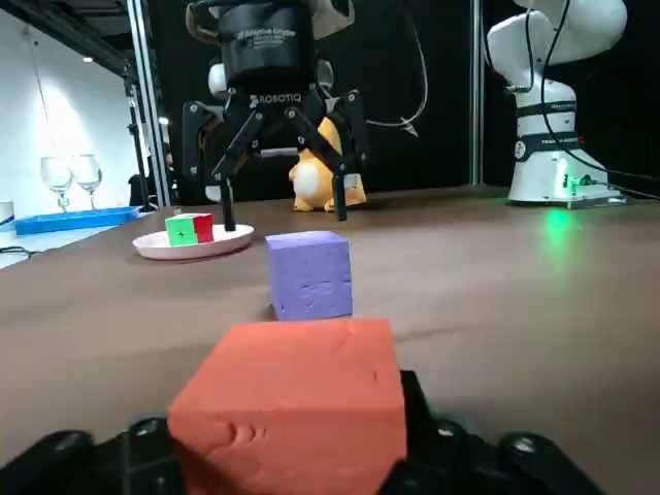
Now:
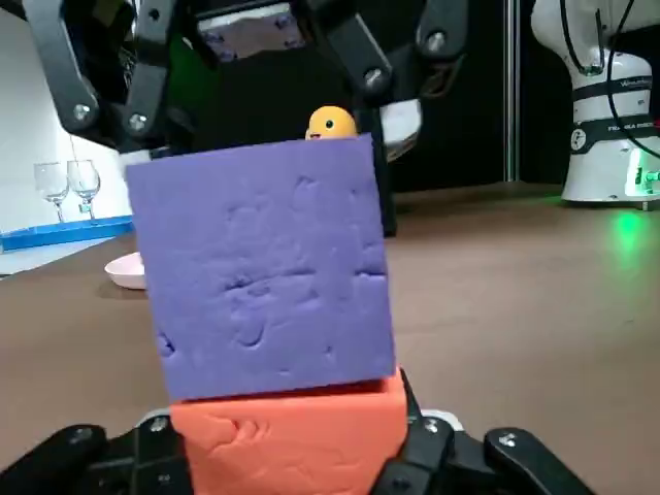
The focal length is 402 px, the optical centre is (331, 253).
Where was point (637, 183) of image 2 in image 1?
[564, 186]
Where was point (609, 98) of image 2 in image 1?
[545, 117]
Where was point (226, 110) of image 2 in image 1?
hidden
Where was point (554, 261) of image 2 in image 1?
[483, 241]
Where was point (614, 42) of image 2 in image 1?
[544, 72]
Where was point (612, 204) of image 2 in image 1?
[545, 204]
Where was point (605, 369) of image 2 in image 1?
[486, 294]
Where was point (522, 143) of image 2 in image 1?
[485, 151]
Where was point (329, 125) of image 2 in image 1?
hidden
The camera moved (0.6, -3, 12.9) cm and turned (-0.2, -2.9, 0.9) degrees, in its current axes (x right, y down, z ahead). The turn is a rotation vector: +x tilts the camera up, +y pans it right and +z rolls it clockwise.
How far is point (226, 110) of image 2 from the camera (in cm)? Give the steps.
Match in image 1: hidden, so can't triangulate
Depth by eye ≈ 127.8 cm
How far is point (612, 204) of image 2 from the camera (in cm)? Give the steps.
Match in image 1: (545, 204)
Lens distortion: small
Without the rotation = (545, 204) rotated by (0.2, 2.9, -0.9) degrees = (571, 198)
Parallax in x = 571 - 612 = -41 px
Pixels from centre = 571 - 331 = 240 px
Depth = (focal length × move right - pixels from centre × move ahead) / parallax = (402 × 0.6 - 240 × 12.9) / (-41) = (241.2 - 3096) / (-41) = -2854.8 / (-41) = 69.6 cm
